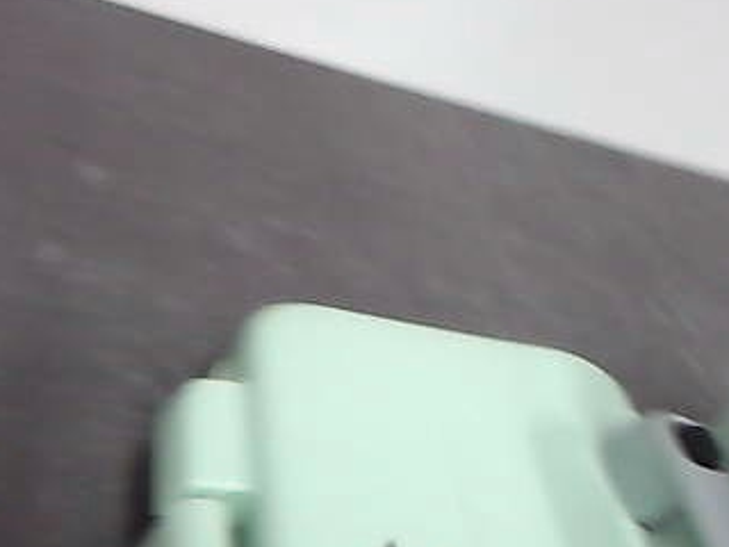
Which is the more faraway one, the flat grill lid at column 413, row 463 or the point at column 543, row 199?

The point at column 543, row 199

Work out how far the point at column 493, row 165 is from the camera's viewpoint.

728 mm

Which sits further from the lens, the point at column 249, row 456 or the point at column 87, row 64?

The point at column 87, row 64

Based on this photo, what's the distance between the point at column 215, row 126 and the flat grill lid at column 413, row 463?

338 mm

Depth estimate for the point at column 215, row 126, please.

626 mm

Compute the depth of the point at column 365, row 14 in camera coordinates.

734 mm

